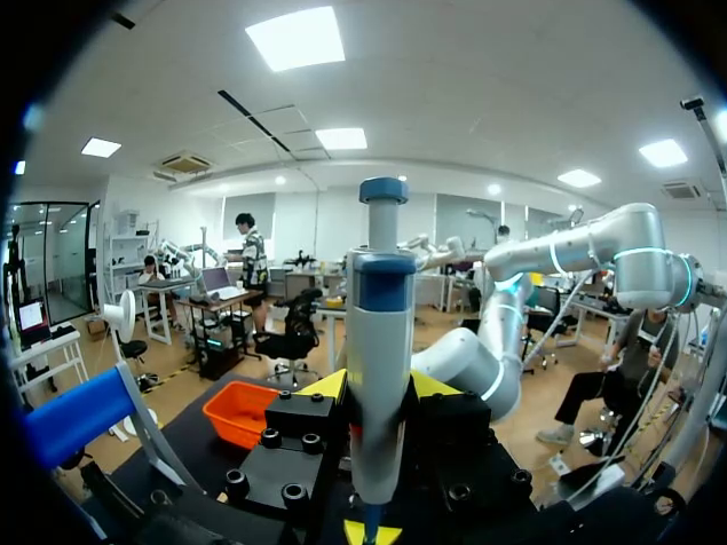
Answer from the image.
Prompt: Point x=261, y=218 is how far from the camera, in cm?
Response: 532.1 centimetres

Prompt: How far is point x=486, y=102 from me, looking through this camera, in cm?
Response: 164.4 centimetres

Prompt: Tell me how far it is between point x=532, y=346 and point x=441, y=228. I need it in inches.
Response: 123.7 inches

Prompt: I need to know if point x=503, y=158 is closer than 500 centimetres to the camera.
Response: Yep

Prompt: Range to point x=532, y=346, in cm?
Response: 263.2 centimetres

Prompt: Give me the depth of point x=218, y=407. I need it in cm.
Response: 43.7 centimetres

